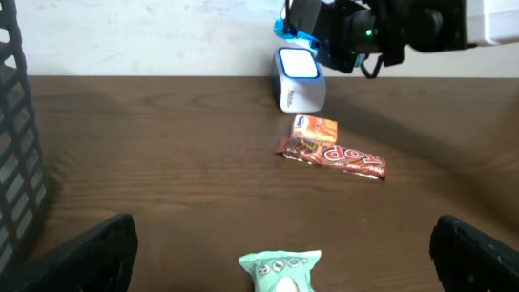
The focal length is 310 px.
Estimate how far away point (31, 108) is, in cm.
27.5
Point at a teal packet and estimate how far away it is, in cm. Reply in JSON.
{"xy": [278, 269], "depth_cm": 30.2}
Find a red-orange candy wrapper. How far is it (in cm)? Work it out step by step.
Location: (301, 149)
Endpoints: (281, 144), (385, 168)
Span in the image = sqrt((385 - 281)^2 + (168 - 144)^2) = 107 px
True span ≈ 16.5 cm
Depth = focal length * true span / span in the image = 310 * 16.5 / 107 = 47.8 cm
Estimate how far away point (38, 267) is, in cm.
6.4
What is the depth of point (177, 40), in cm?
60.6
